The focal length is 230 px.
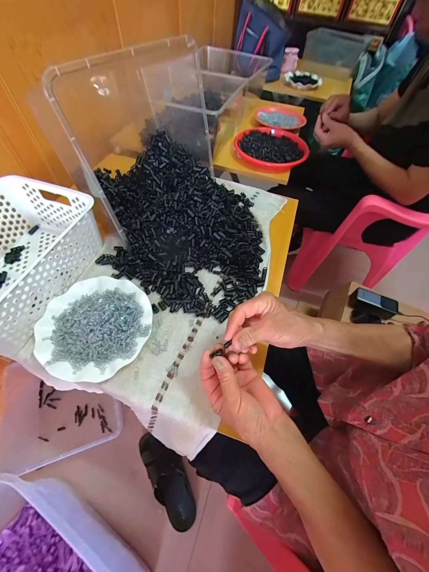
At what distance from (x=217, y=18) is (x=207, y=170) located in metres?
1.625

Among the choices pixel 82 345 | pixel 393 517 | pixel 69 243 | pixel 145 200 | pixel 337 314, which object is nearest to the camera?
pixel 393 517

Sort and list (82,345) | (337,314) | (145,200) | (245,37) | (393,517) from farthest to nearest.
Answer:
1. (245,37)
2. (337,314)
3. (145,200)
4. (82,345)
5. (393,517)

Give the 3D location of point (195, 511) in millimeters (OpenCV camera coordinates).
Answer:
(-52, 626, 646)

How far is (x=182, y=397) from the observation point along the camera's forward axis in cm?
36.5

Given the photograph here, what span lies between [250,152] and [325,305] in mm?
641

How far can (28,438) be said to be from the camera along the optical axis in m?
0.701

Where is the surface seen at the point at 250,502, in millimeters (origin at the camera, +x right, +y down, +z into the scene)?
(57, 349, 375)

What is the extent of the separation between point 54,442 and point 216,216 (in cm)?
83.2

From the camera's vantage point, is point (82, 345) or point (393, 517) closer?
point (393, 517)

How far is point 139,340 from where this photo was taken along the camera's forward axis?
385mm

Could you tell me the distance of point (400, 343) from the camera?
352mm

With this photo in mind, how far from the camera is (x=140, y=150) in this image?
0.768 m

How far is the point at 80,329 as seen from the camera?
36.8 cm

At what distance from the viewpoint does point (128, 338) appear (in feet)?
1.264

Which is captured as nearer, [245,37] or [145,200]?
[145,200]

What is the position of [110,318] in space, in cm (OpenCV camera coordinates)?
(-17.1, 5.4, 38.3)

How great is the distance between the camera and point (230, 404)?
0.291 m

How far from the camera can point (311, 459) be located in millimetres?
283

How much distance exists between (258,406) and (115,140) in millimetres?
878

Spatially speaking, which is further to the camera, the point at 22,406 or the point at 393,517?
the point at 22,406

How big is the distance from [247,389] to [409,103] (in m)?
0.888

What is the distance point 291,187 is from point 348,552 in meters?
0.928
